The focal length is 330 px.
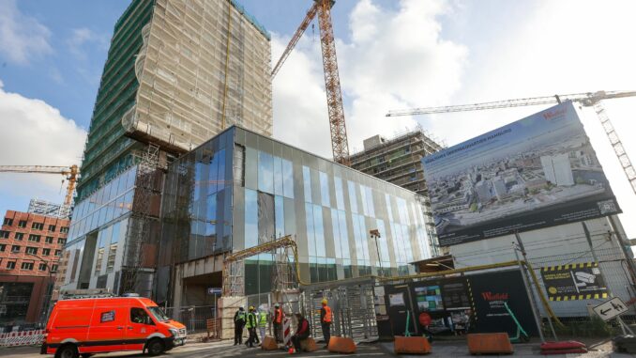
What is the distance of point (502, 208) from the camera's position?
20.0 metres

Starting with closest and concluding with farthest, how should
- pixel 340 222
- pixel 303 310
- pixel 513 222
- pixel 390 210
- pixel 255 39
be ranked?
1. pixel 303 310
2. pixel 513 222
3. pixel 340 222
4. pixel 390 210
5. pixel 255 39

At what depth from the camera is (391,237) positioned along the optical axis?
3941cm

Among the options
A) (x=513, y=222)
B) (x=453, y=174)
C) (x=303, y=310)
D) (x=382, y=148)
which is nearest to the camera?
(x=303, y=310)

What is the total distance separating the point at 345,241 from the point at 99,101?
138 ft

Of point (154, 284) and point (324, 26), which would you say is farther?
point (324, 26)

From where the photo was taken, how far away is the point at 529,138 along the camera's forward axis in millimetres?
19578

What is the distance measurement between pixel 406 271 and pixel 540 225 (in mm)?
22746

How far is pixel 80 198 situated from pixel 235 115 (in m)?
24.8

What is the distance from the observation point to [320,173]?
110 feet

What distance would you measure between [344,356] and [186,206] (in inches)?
896

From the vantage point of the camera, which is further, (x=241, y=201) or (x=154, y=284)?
(x=154, y=284)

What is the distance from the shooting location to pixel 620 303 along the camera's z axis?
8.81m

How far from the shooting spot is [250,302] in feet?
70.3

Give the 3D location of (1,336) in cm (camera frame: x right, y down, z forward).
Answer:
(-2185, 1088, 2284)

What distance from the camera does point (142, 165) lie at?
33.3 meters

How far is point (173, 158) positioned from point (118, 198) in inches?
274

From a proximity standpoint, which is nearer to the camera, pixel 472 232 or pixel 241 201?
pixel 472 232

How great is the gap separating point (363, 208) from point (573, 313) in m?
23.5

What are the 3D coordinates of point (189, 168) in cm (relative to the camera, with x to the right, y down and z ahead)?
(-1203, -96, 3088)

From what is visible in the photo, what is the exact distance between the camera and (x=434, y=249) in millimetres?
47531

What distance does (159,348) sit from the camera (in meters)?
13.5

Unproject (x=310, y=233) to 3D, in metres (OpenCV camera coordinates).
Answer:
(-0.63, 4.87, 29.61)
